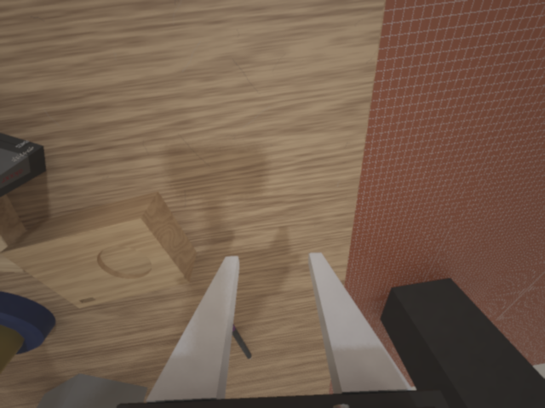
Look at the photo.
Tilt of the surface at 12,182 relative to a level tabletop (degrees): 90 deg
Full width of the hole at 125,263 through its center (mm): 34 mm
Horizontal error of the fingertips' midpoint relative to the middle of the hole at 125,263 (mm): 105 mm
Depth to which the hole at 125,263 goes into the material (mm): 4 mm
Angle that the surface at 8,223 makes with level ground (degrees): 90 deg
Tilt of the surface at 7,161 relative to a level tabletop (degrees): 80 deg
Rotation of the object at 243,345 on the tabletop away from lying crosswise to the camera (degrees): 80 deg
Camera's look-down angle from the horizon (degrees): 55 deg
